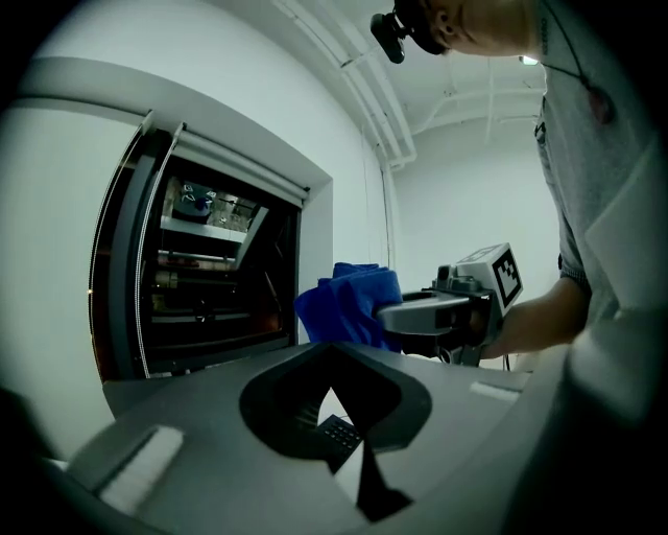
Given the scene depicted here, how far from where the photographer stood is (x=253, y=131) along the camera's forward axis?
452 mm

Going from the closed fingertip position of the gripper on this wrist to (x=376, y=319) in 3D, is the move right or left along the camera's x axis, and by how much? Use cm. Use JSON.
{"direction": "right", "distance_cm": 3.8}

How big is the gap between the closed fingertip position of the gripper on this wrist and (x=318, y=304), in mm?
51

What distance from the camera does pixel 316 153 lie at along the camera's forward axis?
2.296ft

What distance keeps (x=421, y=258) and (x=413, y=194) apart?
784 millimetres

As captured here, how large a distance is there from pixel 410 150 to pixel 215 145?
6.498 ft

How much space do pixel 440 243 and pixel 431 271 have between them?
1.005 ft

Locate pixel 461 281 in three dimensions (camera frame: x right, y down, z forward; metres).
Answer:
(0.158, 0.020, 0.157)

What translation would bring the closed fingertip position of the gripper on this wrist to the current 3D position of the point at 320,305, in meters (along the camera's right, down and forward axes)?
(-0.018, -0.012, 0.044)

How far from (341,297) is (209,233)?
5.686ft

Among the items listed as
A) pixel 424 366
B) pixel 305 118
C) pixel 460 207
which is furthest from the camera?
pixel 460 207

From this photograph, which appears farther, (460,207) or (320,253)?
(460,207)

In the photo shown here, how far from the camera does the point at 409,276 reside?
161.9 centimetres

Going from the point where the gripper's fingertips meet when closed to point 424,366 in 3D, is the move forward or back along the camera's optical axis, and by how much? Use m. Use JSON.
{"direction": "back", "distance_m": 0.050}

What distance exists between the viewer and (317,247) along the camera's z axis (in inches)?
31.79

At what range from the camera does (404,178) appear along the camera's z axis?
5.769ft

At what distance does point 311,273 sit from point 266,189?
1.571ft

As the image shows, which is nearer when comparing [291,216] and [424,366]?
[424,366]

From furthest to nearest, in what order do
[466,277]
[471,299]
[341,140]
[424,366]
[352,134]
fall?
1. [352,134]
2. [341,140]
3. [466,277]
4. [471,299]
5. [424,366]

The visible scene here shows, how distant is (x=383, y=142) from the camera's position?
4.992 ft

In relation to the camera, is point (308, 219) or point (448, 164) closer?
point (308, 219)

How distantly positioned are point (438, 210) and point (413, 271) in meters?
0.74

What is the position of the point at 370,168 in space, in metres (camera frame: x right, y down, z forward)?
(0.393, -0.960, 1.410)

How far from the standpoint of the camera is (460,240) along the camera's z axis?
4.379ft

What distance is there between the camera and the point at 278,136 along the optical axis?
500 millimetres

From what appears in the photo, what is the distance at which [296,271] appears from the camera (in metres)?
0.87

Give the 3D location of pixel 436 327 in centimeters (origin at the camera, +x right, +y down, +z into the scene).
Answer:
(10.5, 6.2, 13.3)
